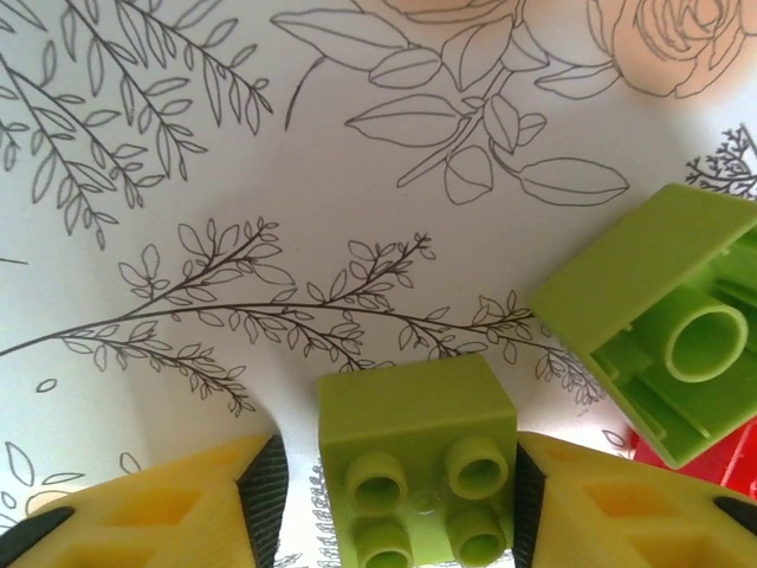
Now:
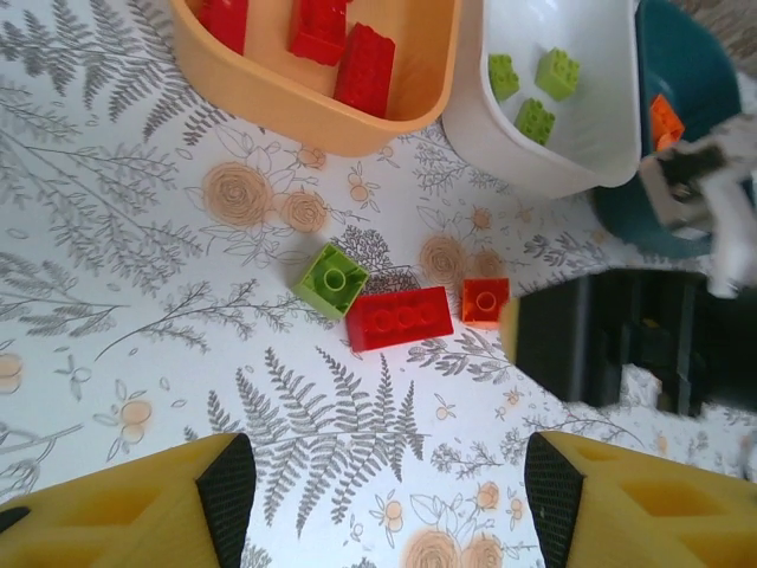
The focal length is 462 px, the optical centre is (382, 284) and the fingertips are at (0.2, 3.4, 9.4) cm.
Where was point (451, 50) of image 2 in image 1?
out of view
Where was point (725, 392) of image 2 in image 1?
out of view
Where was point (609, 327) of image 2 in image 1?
out of view
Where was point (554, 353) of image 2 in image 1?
out of view
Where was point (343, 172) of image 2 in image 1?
out of view
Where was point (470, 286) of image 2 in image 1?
out of view
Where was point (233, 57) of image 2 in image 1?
out of view
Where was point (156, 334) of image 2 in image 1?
[109, 350]
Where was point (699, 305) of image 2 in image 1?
out of view
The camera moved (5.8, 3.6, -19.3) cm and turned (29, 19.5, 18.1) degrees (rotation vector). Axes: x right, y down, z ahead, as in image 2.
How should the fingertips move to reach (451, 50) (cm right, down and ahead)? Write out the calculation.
Same point in image 1: out of view, so can't triangulate
Estimated depth ≈ 28.2 cm
Right of the camera = (x - centre x) · depth / focal length = (451 - 382) · 28.2 / 462 = 4.2 cm
Down from the camera = (y - centre y) · depth / focal length = (50 - 284) · 28.2 / 462 = -14.3 cm
Offset = (right, down, depth) - fingertips = (4.2, -14.3, 28.2) - (0.2, 3.4, 9.4) = (4.0, -17.7, 18.8) cm
Is that point where the fingertips would close? no
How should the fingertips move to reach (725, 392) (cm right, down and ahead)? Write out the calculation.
Same point in image 1: out of view, so can't triangulate
Estimated depth ≈ 19.4 cm
Right of the camera ≈ 14.6 cm
Down from the camera ≈ 4.6 cm
Offset = (right, down, depth) - fingertips = (14.6, 4.6, 19.4) - (0.2, 3.4, 9.4) = (14.4, 1.2, 10.0) cm
Is that point where the fingertips would close? no
